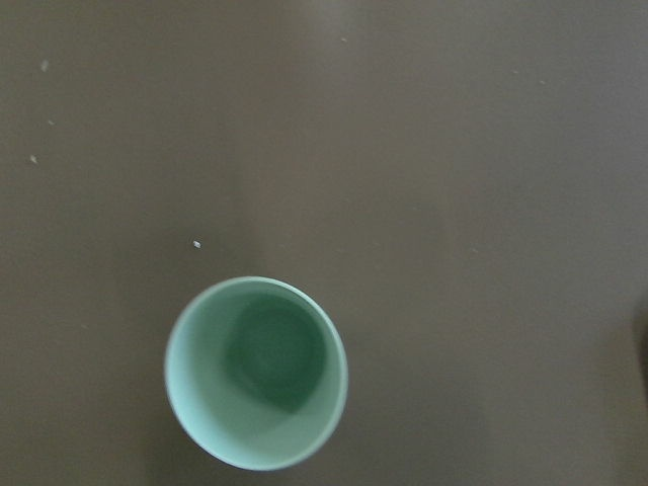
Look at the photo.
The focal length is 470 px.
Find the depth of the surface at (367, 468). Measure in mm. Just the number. 264
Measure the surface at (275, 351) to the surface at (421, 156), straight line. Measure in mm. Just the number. 141
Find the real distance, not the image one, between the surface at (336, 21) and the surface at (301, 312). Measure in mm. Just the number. 177
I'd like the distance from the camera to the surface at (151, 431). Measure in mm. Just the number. 271
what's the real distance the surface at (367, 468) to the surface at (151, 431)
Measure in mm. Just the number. 125
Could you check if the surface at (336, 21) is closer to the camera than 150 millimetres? No
